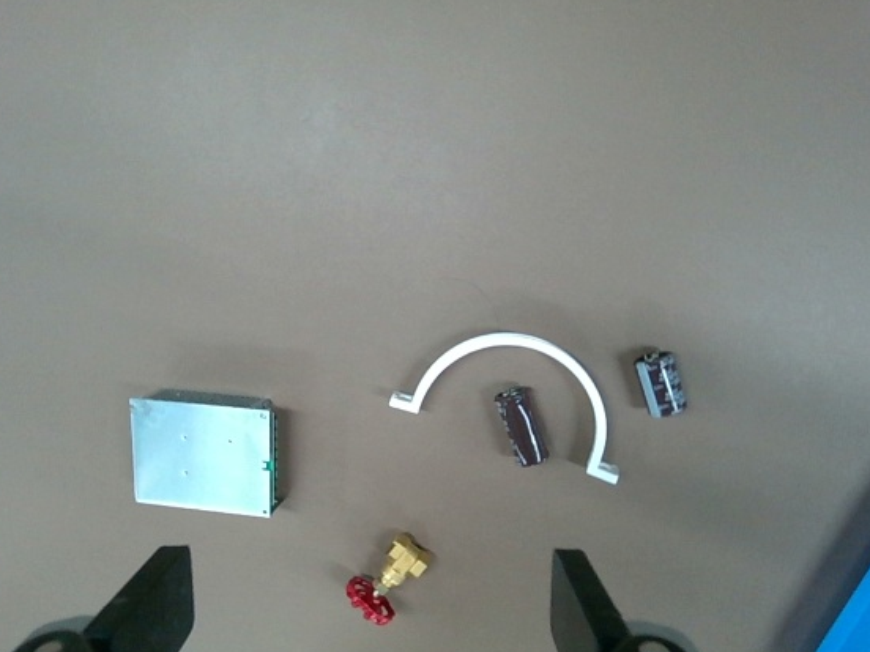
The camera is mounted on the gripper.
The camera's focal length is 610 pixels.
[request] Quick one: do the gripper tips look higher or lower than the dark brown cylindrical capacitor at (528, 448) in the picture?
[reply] In the picture, the gripper tips appear lower than the dark brown cylindrical capacitor at (528, 448).
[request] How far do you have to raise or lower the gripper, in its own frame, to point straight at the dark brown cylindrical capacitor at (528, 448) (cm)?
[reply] Move the gripper 4.7 centimeters down.
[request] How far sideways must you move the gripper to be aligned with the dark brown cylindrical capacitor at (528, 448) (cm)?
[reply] Maybe 10.7 centimeters right.
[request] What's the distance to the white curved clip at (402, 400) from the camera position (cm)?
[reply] I'd estimate 51.3 centimeters.
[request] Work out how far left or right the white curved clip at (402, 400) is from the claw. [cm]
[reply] 0.3 centimeters right or so.
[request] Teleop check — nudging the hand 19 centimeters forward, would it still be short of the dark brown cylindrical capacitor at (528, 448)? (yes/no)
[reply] yes
